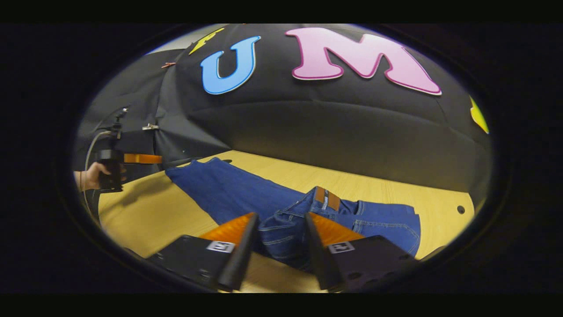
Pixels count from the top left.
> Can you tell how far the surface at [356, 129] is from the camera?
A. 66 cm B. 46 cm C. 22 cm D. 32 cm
D
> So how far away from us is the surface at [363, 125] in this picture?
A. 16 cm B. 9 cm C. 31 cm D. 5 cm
C
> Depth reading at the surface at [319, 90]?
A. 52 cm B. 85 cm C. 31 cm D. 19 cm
C
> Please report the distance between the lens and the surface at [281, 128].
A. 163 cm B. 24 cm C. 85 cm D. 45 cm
D
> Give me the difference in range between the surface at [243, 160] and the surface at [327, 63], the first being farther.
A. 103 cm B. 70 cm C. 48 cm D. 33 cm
D
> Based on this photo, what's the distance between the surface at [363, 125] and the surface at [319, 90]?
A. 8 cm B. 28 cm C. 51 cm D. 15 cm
D
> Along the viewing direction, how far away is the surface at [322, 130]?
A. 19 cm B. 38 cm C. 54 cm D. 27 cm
B
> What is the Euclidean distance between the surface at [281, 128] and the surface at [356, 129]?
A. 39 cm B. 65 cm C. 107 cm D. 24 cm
D
